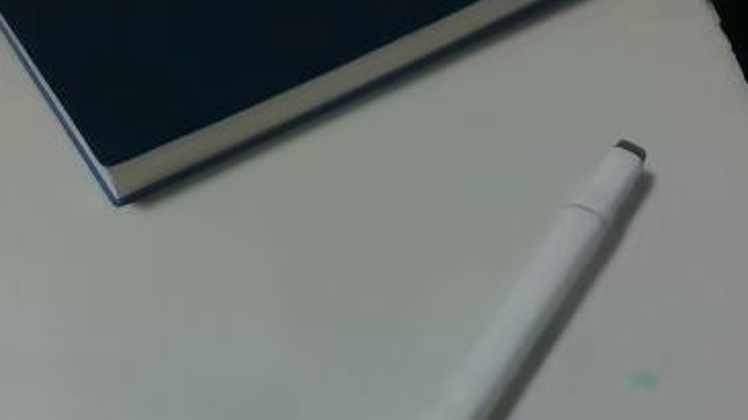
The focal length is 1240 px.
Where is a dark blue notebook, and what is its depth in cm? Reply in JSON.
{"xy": [261, 5], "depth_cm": 48.7}
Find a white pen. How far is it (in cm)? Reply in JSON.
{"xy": [527, 316], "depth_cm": 41.8}
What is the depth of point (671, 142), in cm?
46.1
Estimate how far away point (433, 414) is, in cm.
40.2
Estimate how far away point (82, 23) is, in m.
0.486
